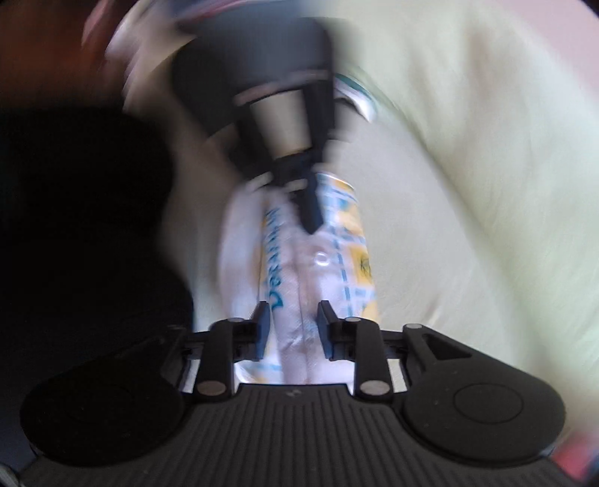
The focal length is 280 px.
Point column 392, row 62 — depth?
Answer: 59.5cm
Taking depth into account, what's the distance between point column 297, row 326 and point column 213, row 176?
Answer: 17.1cm
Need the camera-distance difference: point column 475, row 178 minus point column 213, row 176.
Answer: 21.4cm
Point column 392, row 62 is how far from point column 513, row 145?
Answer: 39.5cm
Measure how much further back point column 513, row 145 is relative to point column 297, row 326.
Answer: 24.2cm
